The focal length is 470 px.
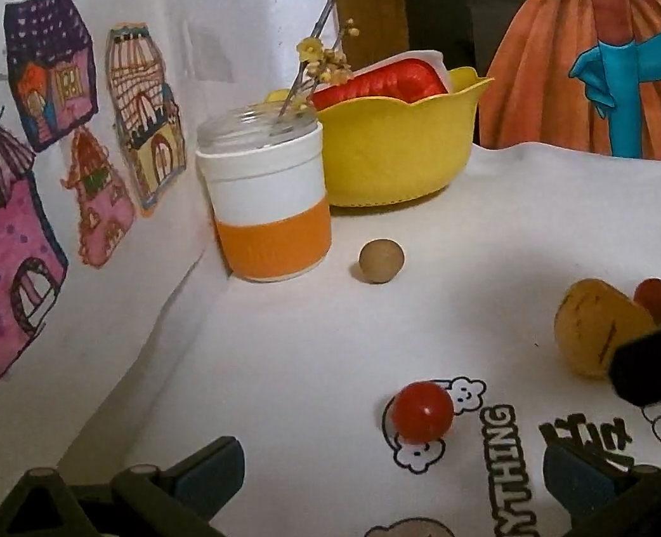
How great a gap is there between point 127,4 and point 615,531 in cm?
29.3

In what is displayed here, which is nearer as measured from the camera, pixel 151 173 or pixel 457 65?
pixel 151 173

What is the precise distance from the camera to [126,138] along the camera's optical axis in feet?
0.70

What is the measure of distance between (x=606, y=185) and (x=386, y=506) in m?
0.38

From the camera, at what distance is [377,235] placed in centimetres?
35.4

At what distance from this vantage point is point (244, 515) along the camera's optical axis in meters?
0.16

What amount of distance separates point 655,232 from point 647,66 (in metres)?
0.55

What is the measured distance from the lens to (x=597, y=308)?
6.63 inches

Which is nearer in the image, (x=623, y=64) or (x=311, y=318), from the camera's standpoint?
(x=311, y=318)

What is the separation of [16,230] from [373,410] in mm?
162

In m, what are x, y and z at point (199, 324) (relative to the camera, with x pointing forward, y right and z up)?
(0.277, -0.080, -0.032)

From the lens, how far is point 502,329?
23.0cm

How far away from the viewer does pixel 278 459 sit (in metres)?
0.18

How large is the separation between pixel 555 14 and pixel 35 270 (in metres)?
0.77

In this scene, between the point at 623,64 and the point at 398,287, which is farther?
the point at 623,64

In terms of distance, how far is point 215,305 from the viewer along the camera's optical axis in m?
0.30

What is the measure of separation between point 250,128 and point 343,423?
0.20 metres

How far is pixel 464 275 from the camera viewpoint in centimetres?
28.4

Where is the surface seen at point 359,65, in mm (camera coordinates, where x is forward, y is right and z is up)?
(504, 27, 233)

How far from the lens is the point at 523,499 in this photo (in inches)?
5.54

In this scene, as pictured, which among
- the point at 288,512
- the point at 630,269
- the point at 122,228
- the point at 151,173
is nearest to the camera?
the point at 288,512

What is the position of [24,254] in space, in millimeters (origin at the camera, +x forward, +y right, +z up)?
(144, -111, 8)

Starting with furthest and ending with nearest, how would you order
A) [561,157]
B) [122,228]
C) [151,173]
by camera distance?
[561,157], [151,173], [122,228]
